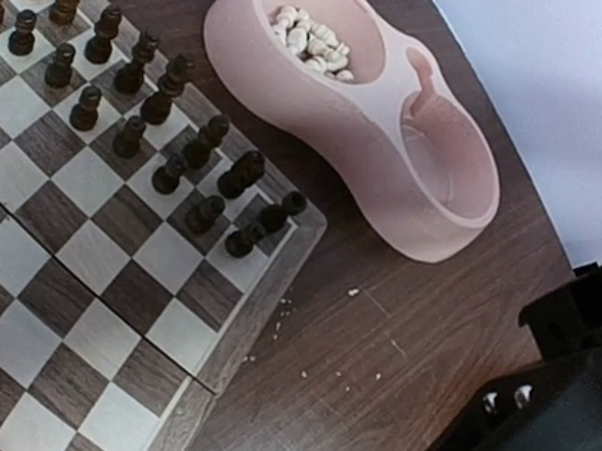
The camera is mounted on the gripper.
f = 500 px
From the lens, the spot at pixel (6, 234) is about 21.9 centimetres away.
The straight-line distance between the spot at pixel (451, 56) and the spot at pixel (6, 234) is 53.8 centimetres.
In camera coordinates, the spot at pixel (451, 56) has a depth of 58.6 centimetres.
Of the spot at pixel (490, 407) and the spot at pixel (511, 76), the lower depth value goes to the spot at pixel (490, 407).
The spot at pixel (428, 410) appears at a camera distance of 36.2 centimetres.
